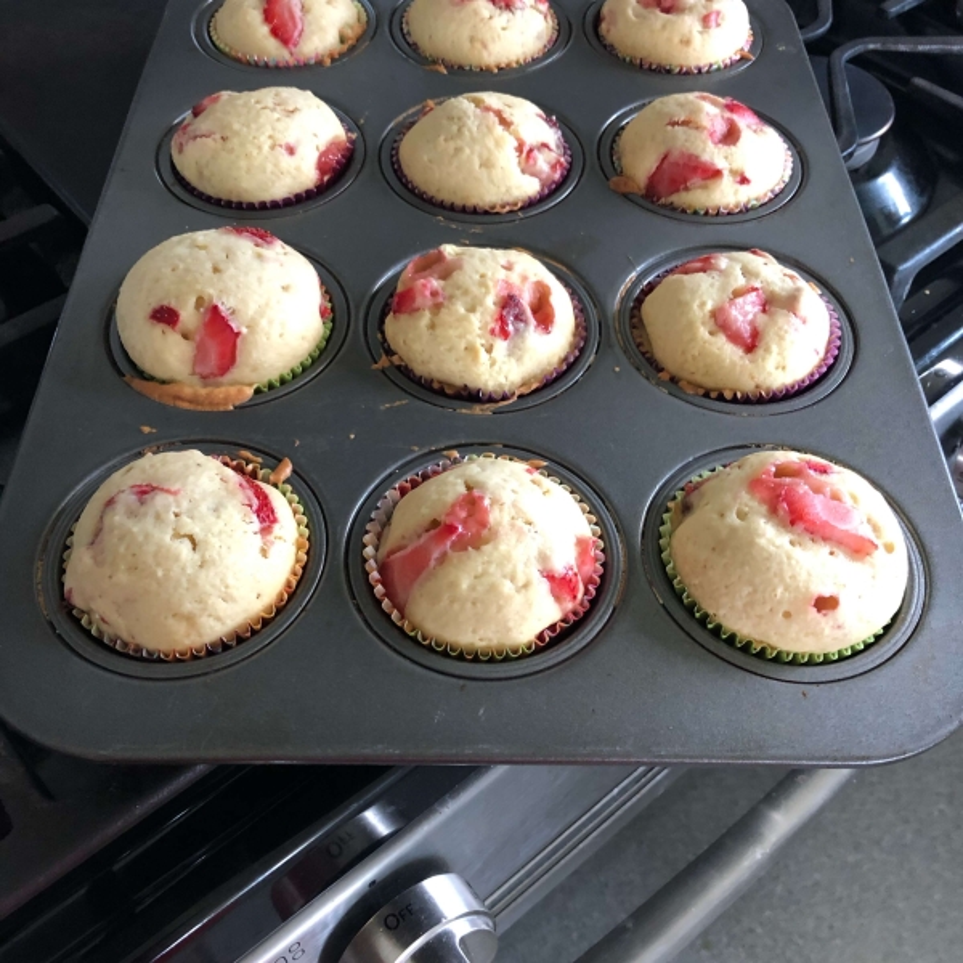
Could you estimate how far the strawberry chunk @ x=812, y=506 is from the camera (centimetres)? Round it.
In camera coordinates, the strawberry chunk @ x=812, y=506 has a depth of 37cm.
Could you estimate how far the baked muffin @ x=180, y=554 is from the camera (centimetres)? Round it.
In camera coordinates, the baked muffin @ x=180, y=554 has a depth of 36cm.
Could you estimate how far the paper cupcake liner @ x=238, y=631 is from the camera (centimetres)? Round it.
In camera coordinates, the paper cupcake liner @ x=238, y=631 has a depth of 37cm.
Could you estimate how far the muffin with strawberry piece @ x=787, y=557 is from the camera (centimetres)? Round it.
In camera coordinates, the muffin with strawberry piece @ x=787, y=557 has a depth of 37cm.
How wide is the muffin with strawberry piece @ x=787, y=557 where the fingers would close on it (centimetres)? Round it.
The muffin with strawberry piece @ x=787, y=557 measures 7cm across.
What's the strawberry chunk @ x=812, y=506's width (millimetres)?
To grasp the strawberry chunk @ x=812, y=506, the gripper must open about 18mm.
